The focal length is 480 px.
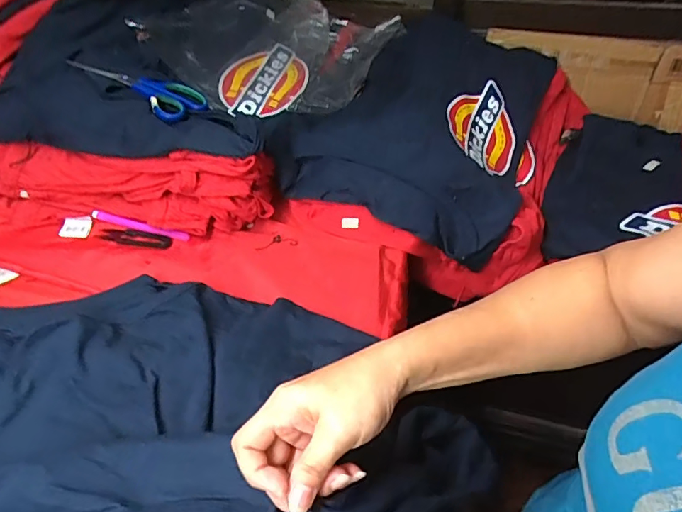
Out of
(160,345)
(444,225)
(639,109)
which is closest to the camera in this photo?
(160,345)

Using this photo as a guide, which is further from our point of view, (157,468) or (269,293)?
(269,293)

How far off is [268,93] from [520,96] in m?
0.478

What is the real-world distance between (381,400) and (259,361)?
17.1 cm

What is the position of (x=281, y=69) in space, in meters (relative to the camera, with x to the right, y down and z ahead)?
(-0.096, -0.301, 0.773)

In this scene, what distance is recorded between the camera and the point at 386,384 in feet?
1.053

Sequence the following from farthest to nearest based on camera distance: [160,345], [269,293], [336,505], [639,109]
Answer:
1. [639,109]
2. [269,293]
3. [160,345]
4. [336,505]

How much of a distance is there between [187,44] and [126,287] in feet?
1.429

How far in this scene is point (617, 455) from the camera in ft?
0.727

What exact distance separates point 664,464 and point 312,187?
0.509 metres

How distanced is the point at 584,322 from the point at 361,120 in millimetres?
442

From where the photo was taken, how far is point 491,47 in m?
0.909

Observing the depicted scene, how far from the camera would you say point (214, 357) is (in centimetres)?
44.5

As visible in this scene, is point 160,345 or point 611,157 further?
point 611,157

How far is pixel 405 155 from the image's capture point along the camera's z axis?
63.5 cm

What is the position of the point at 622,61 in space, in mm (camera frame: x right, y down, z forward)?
(550, -381, 935)

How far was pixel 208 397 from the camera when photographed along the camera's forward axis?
407 millimetres

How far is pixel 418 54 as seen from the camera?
0.830 meters

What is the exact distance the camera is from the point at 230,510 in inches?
13.40

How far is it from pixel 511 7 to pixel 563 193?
43.1cm

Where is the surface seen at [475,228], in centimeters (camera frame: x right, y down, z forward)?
(17.8, -3.6, 63.5)

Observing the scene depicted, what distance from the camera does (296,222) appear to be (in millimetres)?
636
